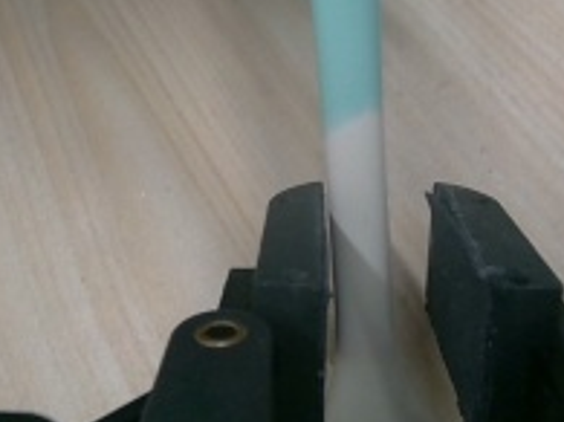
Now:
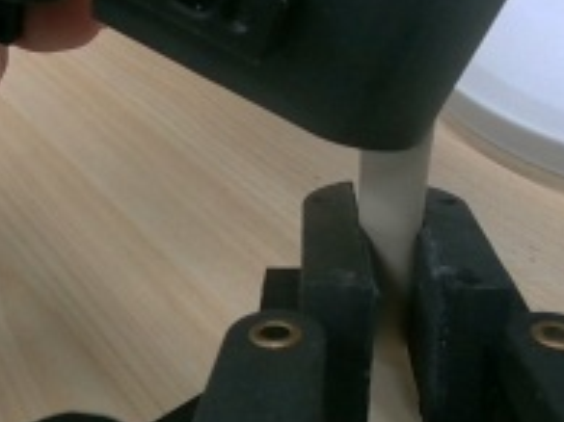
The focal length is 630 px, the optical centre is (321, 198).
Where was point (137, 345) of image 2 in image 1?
[197, 94]
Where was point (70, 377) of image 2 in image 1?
[118, 113]
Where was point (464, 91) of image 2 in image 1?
out of view
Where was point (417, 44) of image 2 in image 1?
moved
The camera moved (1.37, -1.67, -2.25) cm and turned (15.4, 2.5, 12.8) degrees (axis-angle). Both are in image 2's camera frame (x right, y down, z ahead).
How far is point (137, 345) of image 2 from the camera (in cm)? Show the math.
Match in image 1: (197, 94)
Lens distortion: small
With the camera's turn undone = (197, 94) rotated by (-15.4, -2.5, -12.8) degrees = (167, 296)
Shift in y = 296 - 345 = -49 px
Pixels from centre = 296 - 198 = 98 px
Depth = (focal length * move down - pixels from centre * move ahead) / shift = (630 * (-1.67) - 98 * (-2.25)) / (-49) = (-1052.1 - (-220.5)) / (-49) = -831.6 / (-49) = 17.0 cm
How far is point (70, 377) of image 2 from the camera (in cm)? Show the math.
Match in image 1: (118, 113)
Lens distortion: small
With the camera's turn undone = (118, 113) rotated by (-15.4, -2.5, -12.8) degrees = (90, 334)
Shift in y = 334 - 377 = -43 px
Pixels from centre = 334 - 198 = 136 px
Depth = (focal length * move down - pixels from centre * move ahead) / shift = (630 * (-1.67) - 136 * (-2.25)) / (-43) = (-1052.1 - (-306)) / (-43) = -746.1 / (-43) = 17.4 cm
